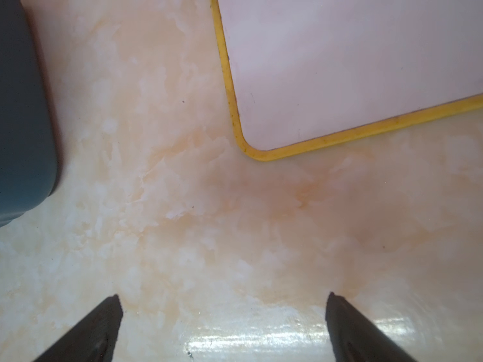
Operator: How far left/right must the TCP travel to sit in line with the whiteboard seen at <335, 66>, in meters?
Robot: right: 0.065 m
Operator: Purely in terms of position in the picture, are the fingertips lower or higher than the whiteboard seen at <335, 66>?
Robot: lower
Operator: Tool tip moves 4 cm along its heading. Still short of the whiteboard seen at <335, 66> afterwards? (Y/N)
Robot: Y
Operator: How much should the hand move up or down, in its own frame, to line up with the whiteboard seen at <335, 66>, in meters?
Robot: up: 0.091 m
